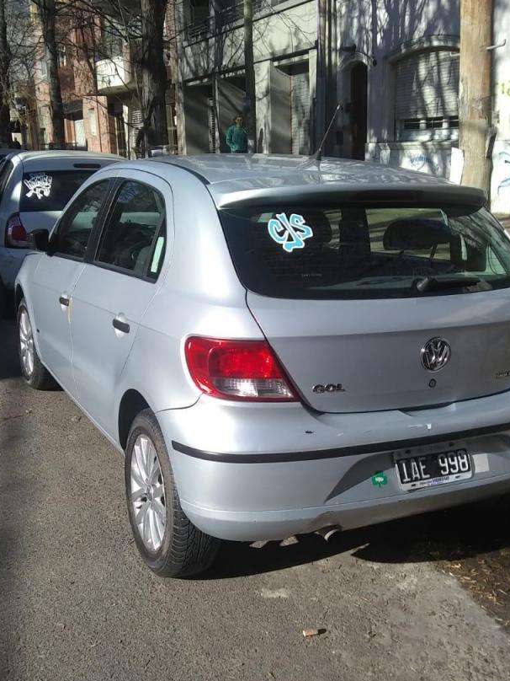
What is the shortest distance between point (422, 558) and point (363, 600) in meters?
0.50

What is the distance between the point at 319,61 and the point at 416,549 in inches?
698

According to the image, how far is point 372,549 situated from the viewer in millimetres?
3986

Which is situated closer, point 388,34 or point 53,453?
point 53,453

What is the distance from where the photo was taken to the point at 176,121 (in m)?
32.4

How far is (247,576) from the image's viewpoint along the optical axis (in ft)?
12.2

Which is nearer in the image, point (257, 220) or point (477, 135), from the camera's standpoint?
point (257, 220)

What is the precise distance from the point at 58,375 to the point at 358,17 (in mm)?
16470

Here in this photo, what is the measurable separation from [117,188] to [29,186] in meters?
5.05

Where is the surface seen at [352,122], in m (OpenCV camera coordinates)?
(2.40, -5.37, 20.67)

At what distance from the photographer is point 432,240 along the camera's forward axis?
146 inches

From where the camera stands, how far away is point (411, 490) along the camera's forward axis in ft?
10.7

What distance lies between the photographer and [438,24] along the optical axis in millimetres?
16702

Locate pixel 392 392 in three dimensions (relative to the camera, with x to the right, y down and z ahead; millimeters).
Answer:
(539, 204, 3238)

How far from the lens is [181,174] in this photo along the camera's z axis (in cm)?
383

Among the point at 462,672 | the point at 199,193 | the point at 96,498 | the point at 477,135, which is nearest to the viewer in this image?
the point at 462,672

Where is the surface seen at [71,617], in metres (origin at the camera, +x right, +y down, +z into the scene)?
(-0.77, 1.16, 3.38)

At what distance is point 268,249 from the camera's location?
329 cm

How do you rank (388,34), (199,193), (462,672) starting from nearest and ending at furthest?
(462,672), (199,193), (388,34)

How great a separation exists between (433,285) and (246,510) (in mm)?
1183

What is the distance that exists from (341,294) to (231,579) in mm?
1420

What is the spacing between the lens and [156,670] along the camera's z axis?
3.03 metres

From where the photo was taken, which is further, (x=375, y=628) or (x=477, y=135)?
(x=477, y=135)
